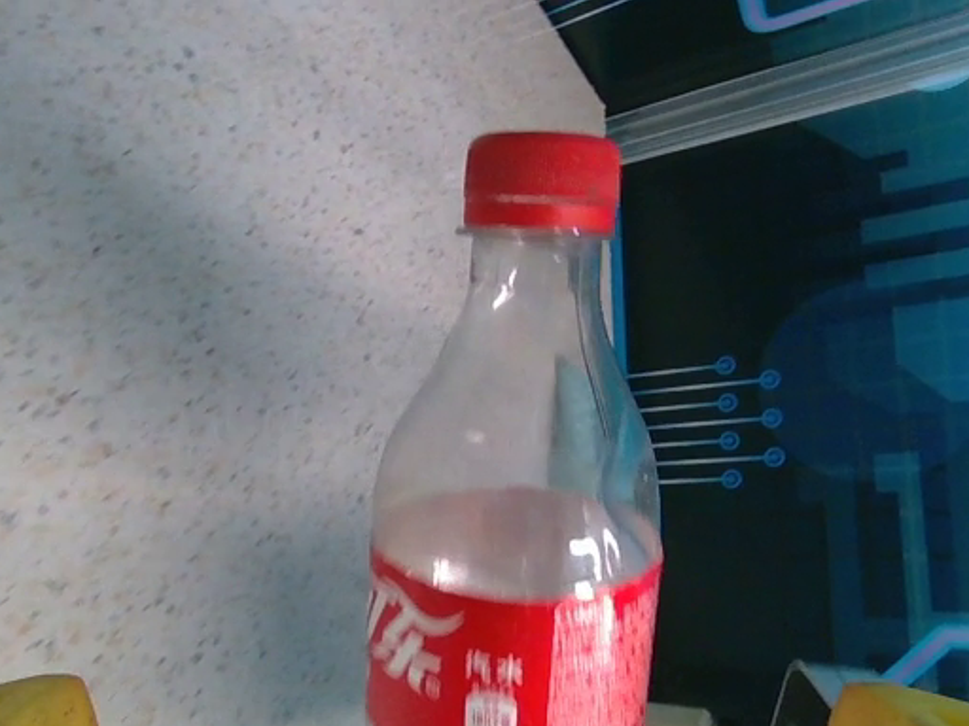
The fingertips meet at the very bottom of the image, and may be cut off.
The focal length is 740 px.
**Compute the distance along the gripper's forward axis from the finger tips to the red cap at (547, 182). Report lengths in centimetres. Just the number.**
7.1

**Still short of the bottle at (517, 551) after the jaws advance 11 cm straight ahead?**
No

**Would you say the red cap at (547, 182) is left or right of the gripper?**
right

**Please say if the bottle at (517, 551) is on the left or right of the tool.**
right

